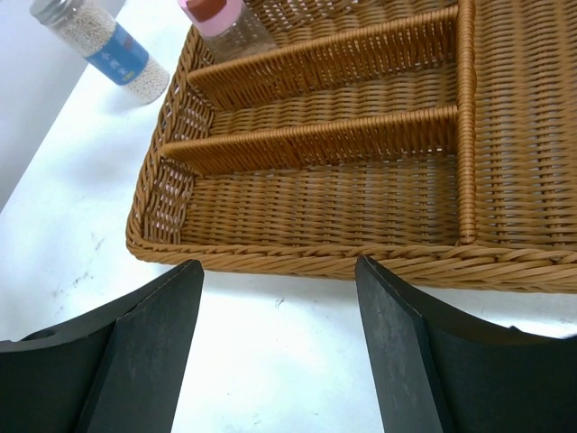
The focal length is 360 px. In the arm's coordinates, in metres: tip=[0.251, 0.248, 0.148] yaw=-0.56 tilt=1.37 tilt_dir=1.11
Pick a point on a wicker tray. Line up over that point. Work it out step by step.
Wicker tray: at (491, 185)
Where the gripper would land: (363, 318)
Error right in the image ≈ 0.100 m
Error up in the image ≈ 0.078 m
Image right, in the arm's axes = (cos(yaw), sin(yaw)) = (cos(-0.56), sin(-0.56)) = (0.847, -0.531)
Image up, in the arm's axes = (-sin(yaw), cos(yaw)) = (0.531, 0.847)
Move = error right * image right + error up * image up = 0.100 * (0.847, -0.531) + 0.078 * (0.531, 0.847) = (0.126, 0.013) m
New position = tip + move = (0.251, 0.248) + (0.126, 0.013) = (0.377, 0.261) m
Distance to move = sqrt(0.126^2 + 0.013^2) = 0.127 m
Already lined up (within 0.02 m)? 0.127 >= 0.02, so no
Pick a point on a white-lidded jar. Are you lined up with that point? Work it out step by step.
White-lidded jar: at (81, 23)
Where the gripper would land: (363, 318)
Error right in the image ≈ -0.238 m
Error up in the image ≈ 0.314 m
Image right, in the arm's axes = (cos(yaw), sin(yaw)) = (cos(-0.56), sin(-0.56)) = (0.847, -0.531)
Image up, in the arm's axes = (-sin(yaw), cos(yaw)) = (0.531, 0.847)
Move = error right * image right + error up * image up = -0.238 * (0.847, -0.531) + 0.314 * (0.531, 0.847) = (-0.035, 0.392) m
New position = tip + move = (0.251, 0.248) + (-0.035, 0.392) = (0.216, 0.640) m
Distance to move = sqrt((-0.035)^2 + 0.392^2) = 0.394 m
Lined up (within 0.02 m)? 0.394 >= 0.02, so no
